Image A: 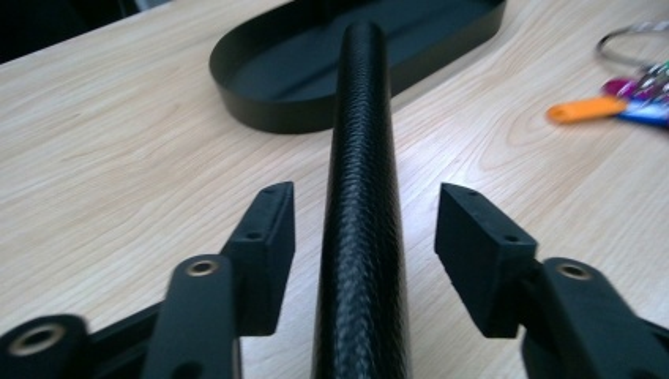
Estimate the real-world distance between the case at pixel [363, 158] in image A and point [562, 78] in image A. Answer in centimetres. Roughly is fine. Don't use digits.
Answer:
Twenty-four centimetres.
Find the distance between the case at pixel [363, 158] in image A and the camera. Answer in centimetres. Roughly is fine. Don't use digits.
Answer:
Twelve centimetres.
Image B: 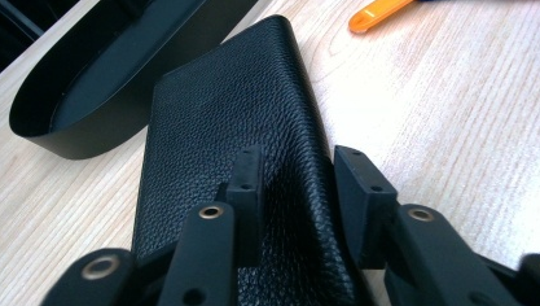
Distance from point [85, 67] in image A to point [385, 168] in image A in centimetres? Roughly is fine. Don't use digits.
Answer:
Thirty-nine centimetres.
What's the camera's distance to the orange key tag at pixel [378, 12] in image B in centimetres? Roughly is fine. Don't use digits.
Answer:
Fifteen centimetres.
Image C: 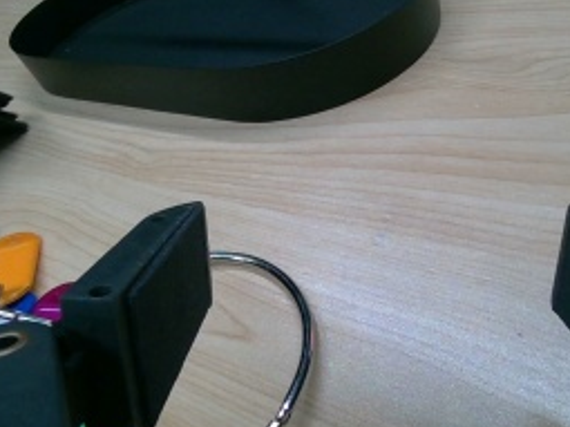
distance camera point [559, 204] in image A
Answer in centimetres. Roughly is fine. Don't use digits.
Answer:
Twenty centimetres.
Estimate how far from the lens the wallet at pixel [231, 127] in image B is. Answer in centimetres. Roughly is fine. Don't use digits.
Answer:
Thirteen centimetres.
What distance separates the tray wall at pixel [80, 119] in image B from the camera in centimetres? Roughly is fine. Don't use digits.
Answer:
Seventeen centimetres.
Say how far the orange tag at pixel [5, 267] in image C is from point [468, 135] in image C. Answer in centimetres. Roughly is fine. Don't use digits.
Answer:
Nineteen centimetres.
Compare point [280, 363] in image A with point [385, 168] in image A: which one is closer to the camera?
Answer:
Point [385, 168] in image A.
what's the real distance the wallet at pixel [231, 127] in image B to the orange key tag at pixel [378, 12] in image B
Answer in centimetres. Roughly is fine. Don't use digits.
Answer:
Ten centimetres.
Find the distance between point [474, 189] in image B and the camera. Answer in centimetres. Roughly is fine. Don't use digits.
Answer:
Ten centimetres.
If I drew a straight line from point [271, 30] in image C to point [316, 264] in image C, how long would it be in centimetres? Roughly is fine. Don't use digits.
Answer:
Nineteen centimetres.
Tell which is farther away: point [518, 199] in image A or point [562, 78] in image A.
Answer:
Point [562, 78] in image A.
